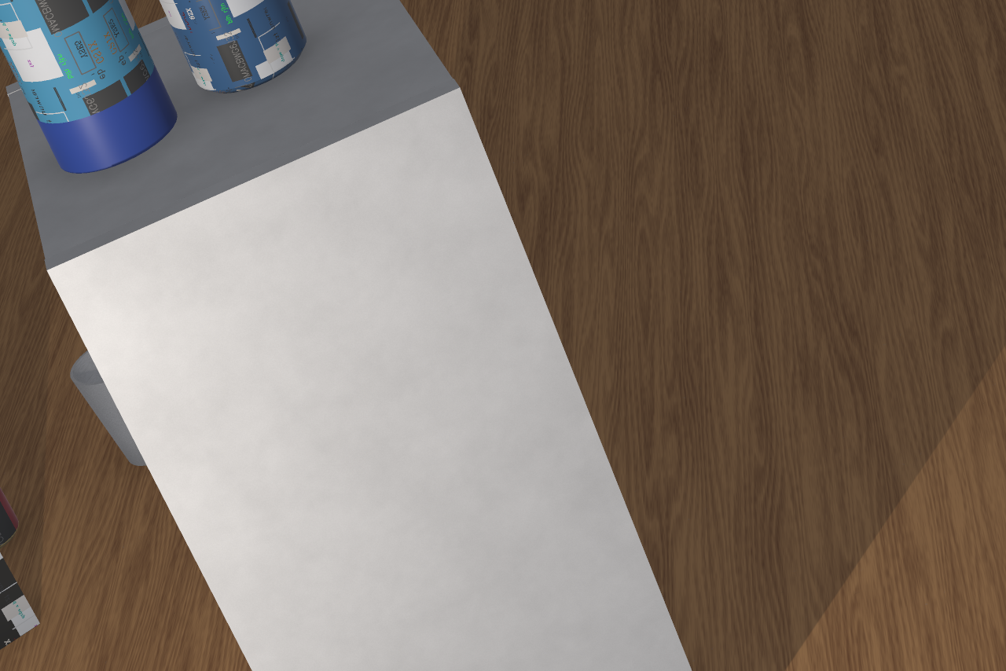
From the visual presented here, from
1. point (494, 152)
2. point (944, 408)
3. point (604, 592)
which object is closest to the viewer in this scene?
point (604, 592)

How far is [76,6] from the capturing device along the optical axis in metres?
1.65

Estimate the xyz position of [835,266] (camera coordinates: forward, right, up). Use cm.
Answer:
(242.8, 32.0, 6.6)

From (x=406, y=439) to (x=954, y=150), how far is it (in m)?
1.00

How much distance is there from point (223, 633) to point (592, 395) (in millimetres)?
413

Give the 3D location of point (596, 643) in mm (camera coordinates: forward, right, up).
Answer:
(1825, 67, -222)

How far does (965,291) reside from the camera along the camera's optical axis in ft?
7.60

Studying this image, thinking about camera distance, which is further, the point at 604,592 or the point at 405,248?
the point at 604,592

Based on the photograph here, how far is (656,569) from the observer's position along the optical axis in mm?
2125

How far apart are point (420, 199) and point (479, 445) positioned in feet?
0.62

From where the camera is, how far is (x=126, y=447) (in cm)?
255.4

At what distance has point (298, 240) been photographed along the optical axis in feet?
5.34

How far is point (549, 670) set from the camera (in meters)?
1.83

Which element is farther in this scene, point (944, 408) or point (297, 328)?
point (944, 408)

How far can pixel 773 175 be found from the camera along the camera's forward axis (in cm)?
261.9

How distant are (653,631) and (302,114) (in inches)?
18.35

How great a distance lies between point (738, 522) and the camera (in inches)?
84.26

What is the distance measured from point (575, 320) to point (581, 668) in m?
0.73

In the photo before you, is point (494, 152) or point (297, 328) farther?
point (494, 152)

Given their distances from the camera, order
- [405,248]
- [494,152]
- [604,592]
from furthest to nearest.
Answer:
[494,152]
[604,592]
[405,248]

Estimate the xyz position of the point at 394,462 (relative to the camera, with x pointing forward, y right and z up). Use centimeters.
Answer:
(171.8, -7.4, -8.6)

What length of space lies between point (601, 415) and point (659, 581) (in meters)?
0.28

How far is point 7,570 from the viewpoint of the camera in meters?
2.35
